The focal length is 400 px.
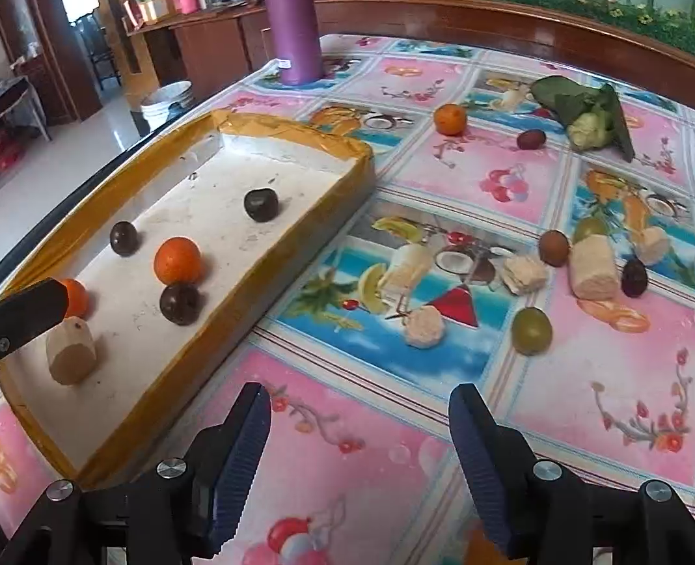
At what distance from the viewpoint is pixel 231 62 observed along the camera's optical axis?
4.613 feet

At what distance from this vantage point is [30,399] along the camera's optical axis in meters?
0.210

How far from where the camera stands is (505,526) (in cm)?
6.4

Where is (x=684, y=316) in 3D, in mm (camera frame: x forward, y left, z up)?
(199, -228, -22)

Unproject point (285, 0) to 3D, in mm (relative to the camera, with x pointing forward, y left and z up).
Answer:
(407, 80, 354)

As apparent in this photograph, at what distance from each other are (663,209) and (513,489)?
0.333 m

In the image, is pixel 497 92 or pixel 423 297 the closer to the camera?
pixel 423 297

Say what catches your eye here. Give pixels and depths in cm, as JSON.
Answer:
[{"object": "green plum", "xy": [531, 329], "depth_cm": 19.3}, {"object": "purple flask", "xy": [292, 6], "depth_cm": 41.4}, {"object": "brown fruit", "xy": [555, 248], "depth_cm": 22.9}]

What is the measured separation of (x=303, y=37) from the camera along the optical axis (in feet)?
1.473

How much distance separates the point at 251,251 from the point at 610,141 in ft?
1.189

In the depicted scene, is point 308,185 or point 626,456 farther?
point 308,185

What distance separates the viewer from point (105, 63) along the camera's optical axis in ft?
11.120

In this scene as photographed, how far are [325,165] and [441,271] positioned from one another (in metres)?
0.139

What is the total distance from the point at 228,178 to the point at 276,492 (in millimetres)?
270

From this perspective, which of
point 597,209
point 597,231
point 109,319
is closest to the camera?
point 597,231

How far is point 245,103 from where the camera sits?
0.473 m

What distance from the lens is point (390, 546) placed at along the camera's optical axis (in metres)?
0.148

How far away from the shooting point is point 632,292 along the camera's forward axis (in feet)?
0.692
